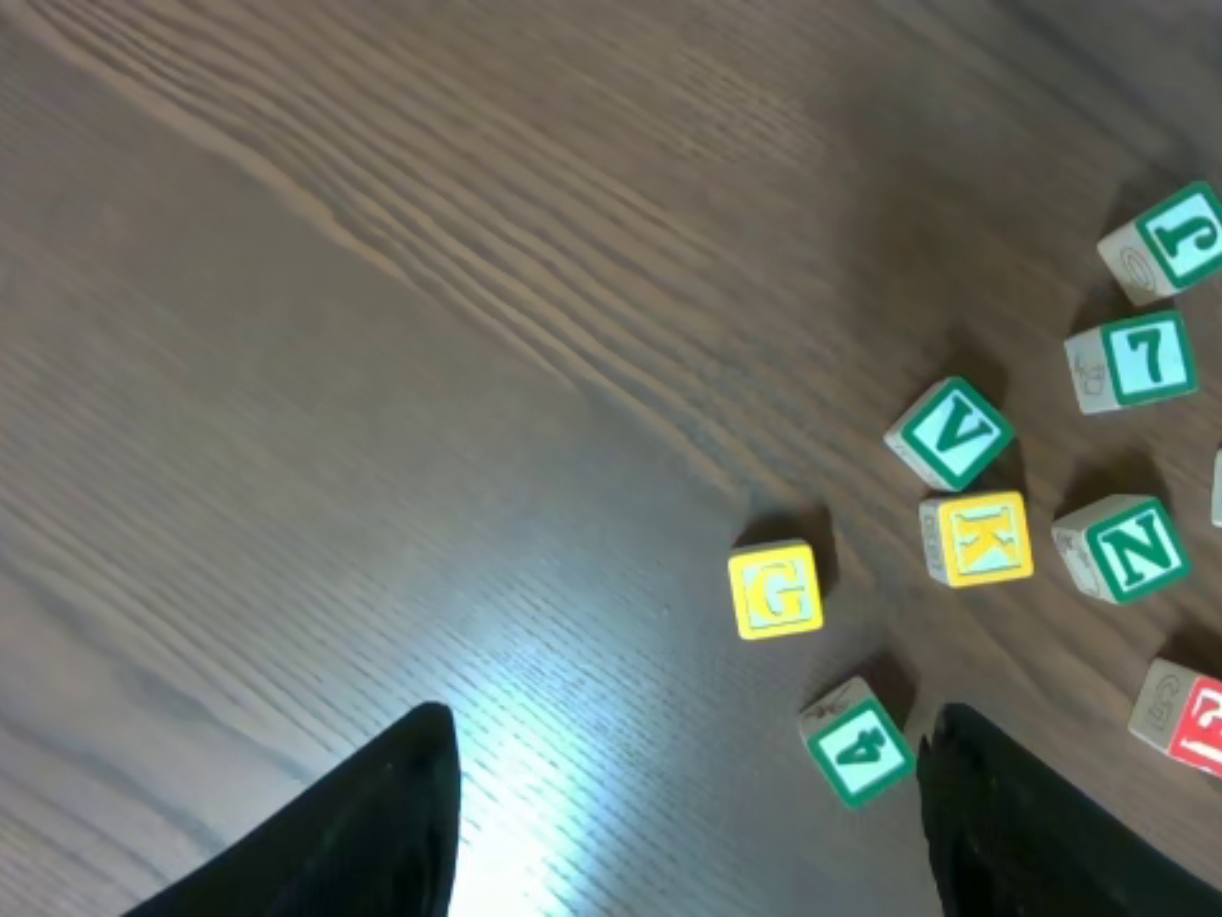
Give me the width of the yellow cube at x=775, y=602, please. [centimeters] 2.9 centimeters
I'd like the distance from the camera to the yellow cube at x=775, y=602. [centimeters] 29.3 centimeters
